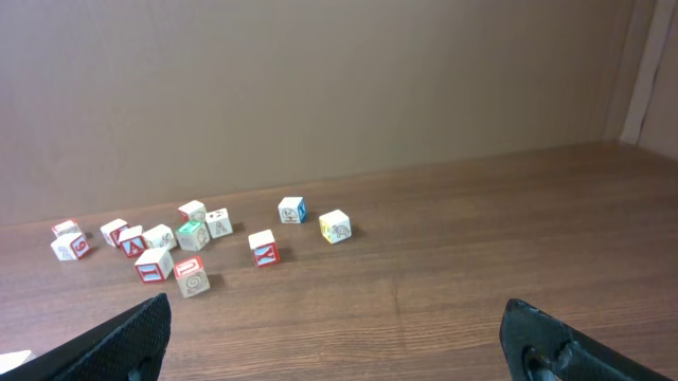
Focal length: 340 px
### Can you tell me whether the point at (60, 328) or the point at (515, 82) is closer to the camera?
the point at (60, 328)

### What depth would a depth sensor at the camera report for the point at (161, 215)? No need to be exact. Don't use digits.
twenty-four inches

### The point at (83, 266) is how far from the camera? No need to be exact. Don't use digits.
nineteen inches

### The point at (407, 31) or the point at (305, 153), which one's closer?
the point at (407, 31)

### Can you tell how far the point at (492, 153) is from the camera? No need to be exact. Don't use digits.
twenty-five inches

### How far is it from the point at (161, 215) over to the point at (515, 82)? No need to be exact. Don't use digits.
twenty-six inches

